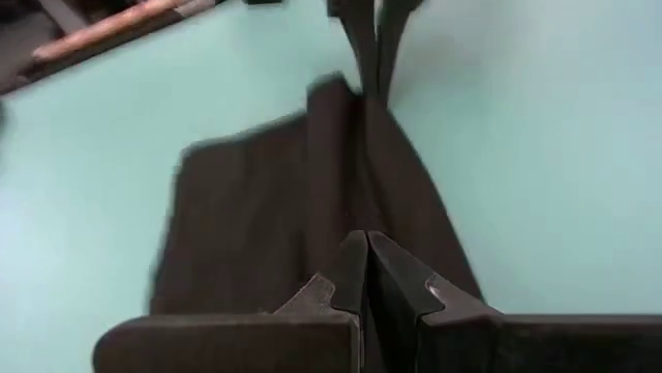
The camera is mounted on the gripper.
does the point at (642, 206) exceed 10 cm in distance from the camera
yes
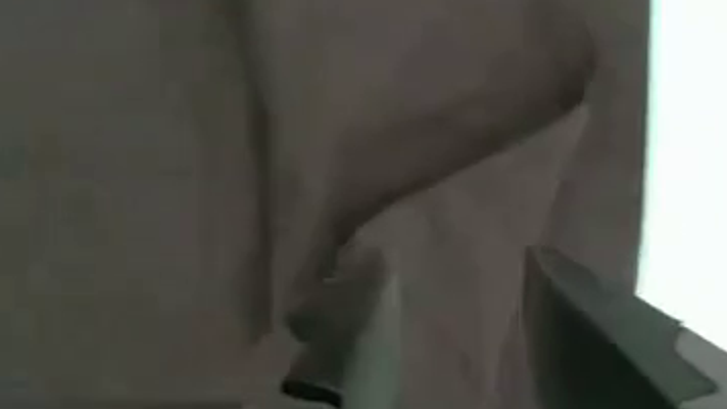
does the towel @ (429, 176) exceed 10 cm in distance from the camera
yes
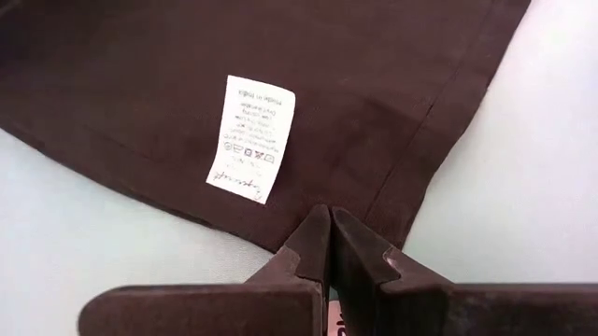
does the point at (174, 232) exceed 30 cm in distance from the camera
no
